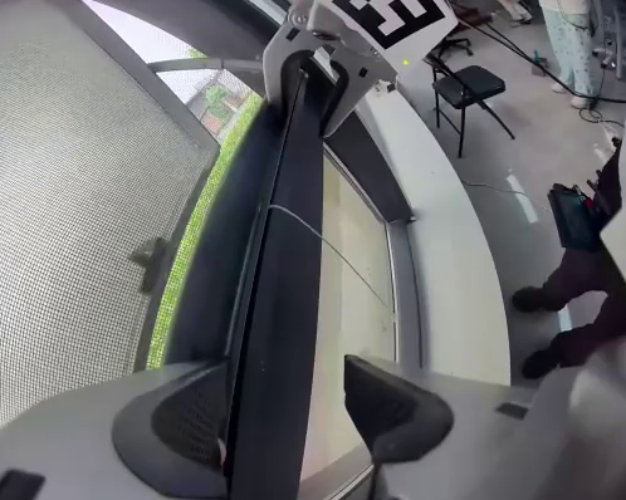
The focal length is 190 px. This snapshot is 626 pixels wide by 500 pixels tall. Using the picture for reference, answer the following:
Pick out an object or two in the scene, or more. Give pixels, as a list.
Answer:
- black folding chair [470, 84]

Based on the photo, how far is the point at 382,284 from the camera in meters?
0.74

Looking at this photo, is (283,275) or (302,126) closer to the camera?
(283,275)

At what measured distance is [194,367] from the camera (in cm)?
5.7

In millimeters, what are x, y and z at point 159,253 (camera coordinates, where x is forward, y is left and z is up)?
(304, 302, 0)

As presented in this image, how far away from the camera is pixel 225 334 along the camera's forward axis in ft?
0.29

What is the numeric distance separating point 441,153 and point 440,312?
771mm

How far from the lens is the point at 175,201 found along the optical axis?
378 millimetres

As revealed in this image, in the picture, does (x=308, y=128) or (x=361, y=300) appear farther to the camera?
(x=361, y=300)

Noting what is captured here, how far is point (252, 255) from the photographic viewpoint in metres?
0.11

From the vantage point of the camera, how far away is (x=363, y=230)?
2.379 ft

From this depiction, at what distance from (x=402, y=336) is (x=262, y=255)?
67.0 cm

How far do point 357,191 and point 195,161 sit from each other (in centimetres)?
54.1

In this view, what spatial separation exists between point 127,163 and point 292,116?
14.93 inches

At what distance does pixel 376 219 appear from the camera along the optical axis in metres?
0.80

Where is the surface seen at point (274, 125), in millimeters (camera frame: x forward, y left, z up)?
(153, 31, 112)

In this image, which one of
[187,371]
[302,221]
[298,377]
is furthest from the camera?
[302,221]

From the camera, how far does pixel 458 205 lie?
2.333 ft
